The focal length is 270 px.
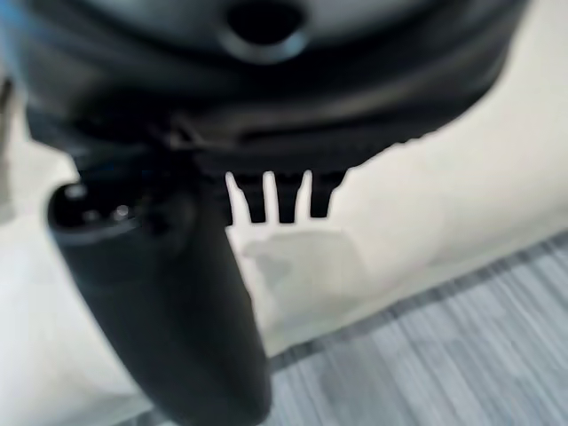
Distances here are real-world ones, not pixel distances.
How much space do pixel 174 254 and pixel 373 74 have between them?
0.202 feet

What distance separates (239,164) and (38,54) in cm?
4.3

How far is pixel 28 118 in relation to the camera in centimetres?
6.1

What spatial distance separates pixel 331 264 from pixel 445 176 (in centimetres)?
11.9

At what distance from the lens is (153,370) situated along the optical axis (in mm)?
79

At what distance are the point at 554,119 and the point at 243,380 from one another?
0.306 metres

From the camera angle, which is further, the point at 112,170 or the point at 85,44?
the point at 112,170

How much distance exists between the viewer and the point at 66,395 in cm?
22.9

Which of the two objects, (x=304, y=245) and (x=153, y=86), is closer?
(x=153, y=86)

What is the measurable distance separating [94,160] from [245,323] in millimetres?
68

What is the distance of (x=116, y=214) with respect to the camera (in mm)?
65

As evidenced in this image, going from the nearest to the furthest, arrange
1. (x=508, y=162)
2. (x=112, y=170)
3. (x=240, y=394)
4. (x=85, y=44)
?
1. (x=85, y=44)
2. (x=112, y=170)
3. (x=240, y=394)
4. (x=508, y=162)

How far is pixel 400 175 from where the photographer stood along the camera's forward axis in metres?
0.229

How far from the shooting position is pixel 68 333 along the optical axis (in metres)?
0.237

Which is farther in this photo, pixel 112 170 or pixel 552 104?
pixel 552 104

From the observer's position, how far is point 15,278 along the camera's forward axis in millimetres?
267

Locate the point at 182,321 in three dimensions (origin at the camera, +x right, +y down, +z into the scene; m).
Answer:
(-0.029, 0.029, 0.077)

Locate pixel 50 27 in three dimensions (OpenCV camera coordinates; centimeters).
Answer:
(-3.8, -3.2, 4.3)

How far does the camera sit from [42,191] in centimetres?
30.4

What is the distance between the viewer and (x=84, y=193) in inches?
2.66

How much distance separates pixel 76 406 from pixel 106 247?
0.272 meters

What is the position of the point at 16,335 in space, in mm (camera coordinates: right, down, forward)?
(-246, 105, 243)

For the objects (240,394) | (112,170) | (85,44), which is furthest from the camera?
(240,394)
